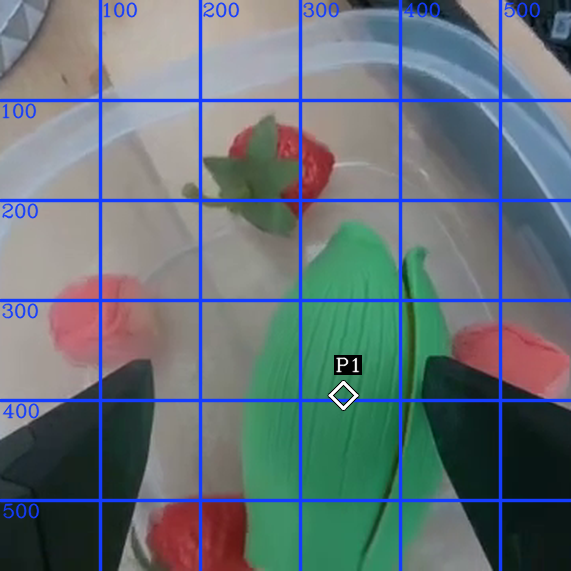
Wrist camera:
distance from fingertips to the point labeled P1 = 1.2cm
